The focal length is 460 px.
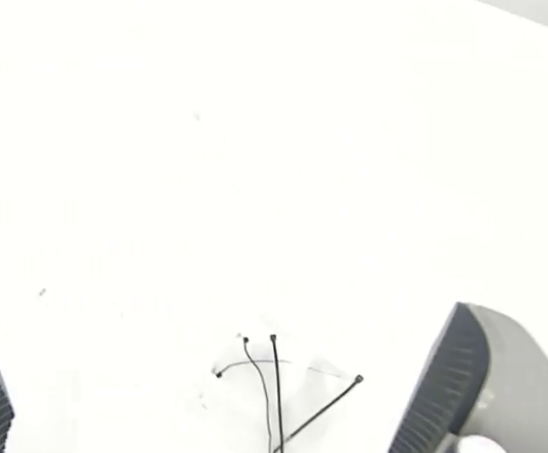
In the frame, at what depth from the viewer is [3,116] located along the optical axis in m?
0.41

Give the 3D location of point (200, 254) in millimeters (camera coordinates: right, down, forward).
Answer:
(-64, 26, 377)

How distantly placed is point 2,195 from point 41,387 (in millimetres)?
180

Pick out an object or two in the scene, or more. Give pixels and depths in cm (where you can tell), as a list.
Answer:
- thin black zip ties [278,400]
- worktop [29,107]: 41.6 cm

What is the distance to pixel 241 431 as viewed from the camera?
0.34m

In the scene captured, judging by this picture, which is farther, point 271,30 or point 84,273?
point 271,30

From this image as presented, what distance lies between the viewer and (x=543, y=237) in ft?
1.23

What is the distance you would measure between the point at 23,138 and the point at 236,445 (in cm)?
33.5

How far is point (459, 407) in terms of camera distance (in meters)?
0.09

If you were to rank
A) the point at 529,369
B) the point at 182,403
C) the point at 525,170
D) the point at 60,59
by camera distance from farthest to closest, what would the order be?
the point at 60,59 → the point at 525,170 → the point at 182,403 → the point at 529,369

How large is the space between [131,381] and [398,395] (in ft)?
0.70

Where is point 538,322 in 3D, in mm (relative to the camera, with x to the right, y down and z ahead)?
(191, 75, 358)

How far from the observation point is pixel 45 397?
1.138ft

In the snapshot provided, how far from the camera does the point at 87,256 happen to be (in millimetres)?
379

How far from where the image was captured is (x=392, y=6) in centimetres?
41.9

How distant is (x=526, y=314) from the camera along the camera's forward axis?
360 mm

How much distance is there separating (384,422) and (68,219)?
0.31m
